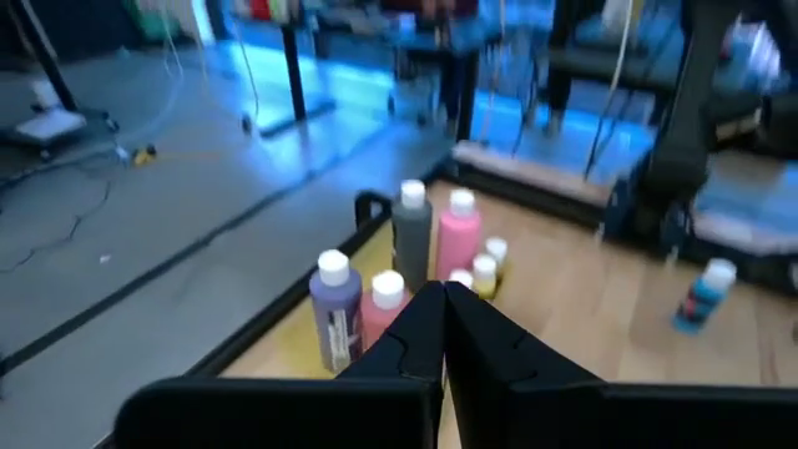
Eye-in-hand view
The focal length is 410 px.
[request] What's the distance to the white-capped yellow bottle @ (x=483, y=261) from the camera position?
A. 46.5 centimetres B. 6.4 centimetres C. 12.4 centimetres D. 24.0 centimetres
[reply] A
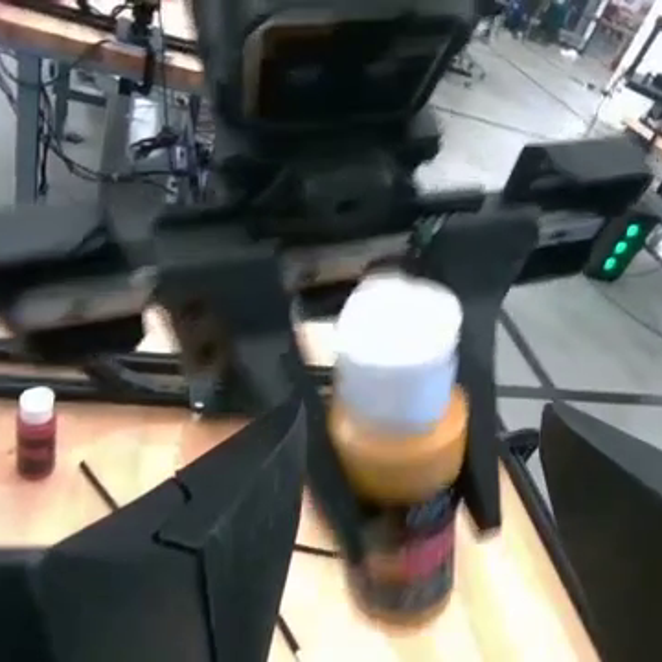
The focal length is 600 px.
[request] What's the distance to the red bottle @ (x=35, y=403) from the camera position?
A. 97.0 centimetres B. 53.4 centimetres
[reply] B
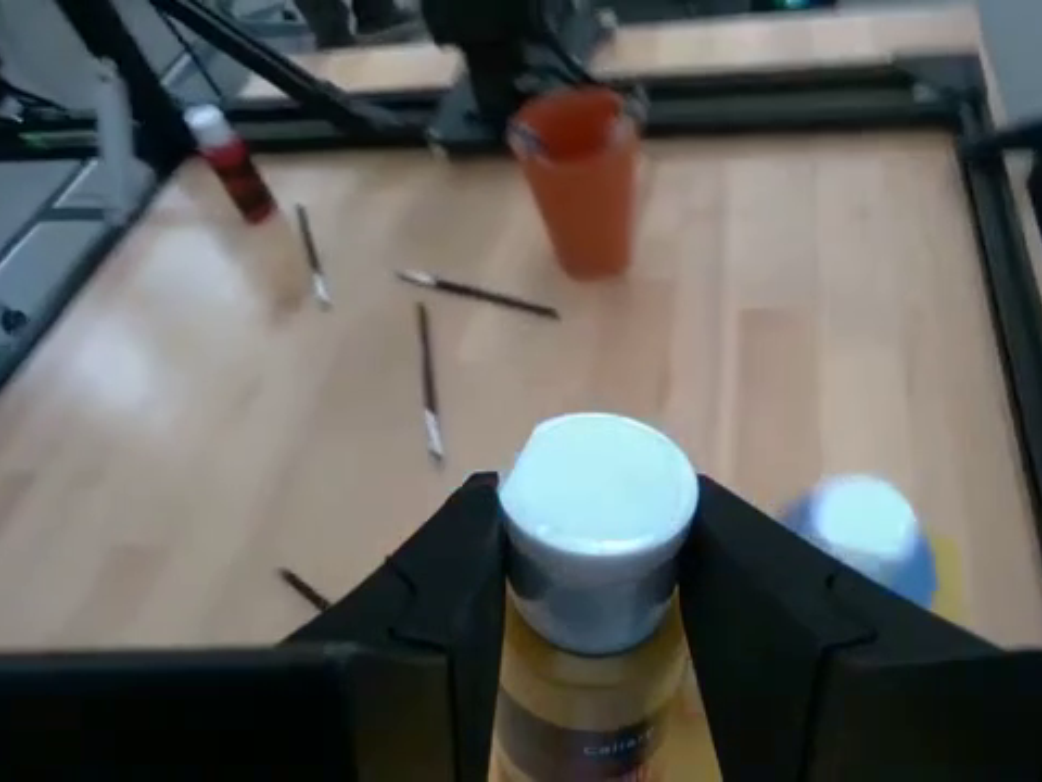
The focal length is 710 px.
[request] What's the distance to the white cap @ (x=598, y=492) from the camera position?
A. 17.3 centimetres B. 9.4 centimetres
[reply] B
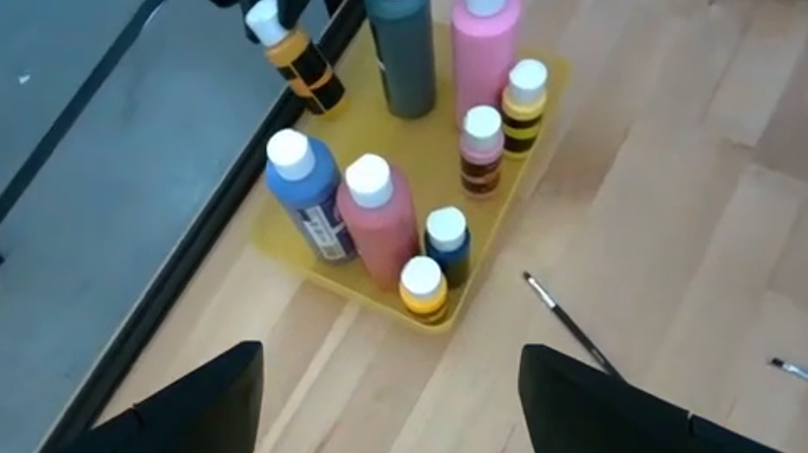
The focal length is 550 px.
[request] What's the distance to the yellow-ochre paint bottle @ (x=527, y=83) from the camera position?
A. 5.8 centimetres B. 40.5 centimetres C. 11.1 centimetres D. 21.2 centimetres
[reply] B
